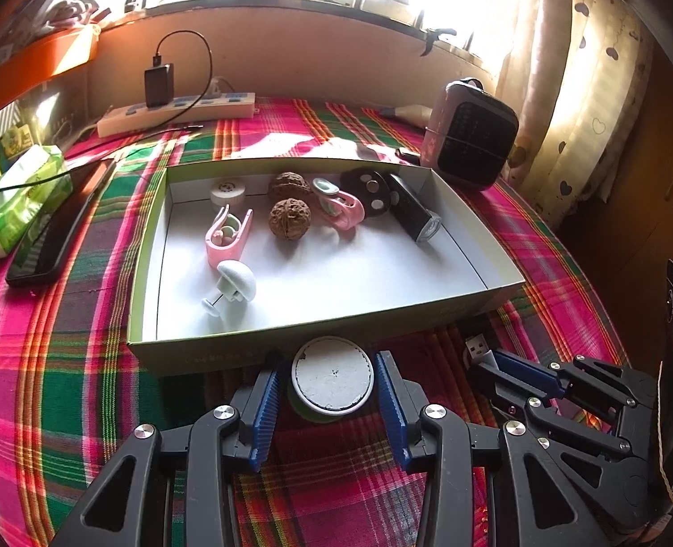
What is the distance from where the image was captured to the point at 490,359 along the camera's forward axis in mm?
141

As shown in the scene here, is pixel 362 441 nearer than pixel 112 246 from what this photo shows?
Yes

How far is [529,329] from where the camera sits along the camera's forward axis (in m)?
0.192

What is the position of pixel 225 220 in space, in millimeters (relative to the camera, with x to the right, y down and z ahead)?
(-74, -36, 172)

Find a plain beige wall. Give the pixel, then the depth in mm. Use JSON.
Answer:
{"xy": [306, 52], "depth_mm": 403}

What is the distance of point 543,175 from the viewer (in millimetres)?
665

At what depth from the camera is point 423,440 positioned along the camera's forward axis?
69mm

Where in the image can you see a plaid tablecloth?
(82, 387)

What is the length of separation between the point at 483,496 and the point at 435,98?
69.5 cm

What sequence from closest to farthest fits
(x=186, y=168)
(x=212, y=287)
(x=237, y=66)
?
1. (x=212, y=287)
2. (x=186, y=168)
3. (x=237, y=66)

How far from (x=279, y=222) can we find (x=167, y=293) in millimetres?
83

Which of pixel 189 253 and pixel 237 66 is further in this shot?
pixel 237 66

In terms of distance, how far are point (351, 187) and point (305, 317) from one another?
0.404 feet

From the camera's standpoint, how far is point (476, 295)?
5.85 inches

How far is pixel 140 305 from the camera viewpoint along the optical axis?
0.103 meters

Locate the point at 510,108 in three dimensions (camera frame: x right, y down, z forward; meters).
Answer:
(0.216, -0.208, 0.247)

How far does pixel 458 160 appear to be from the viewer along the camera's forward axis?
29.3cm

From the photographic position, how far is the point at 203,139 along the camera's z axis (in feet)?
0.899

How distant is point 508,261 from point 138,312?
237 millimetres

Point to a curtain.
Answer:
[587, 96]
